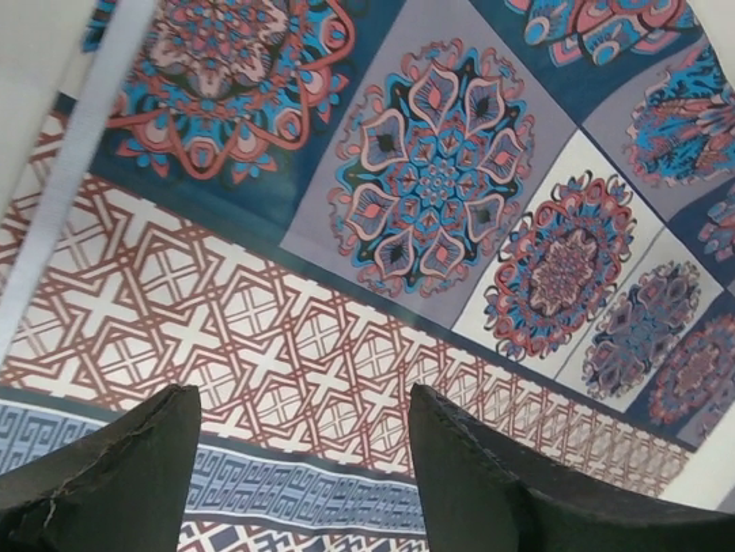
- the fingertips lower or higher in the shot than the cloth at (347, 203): Lower.
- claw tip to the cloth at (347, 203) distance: 99 millimeters.
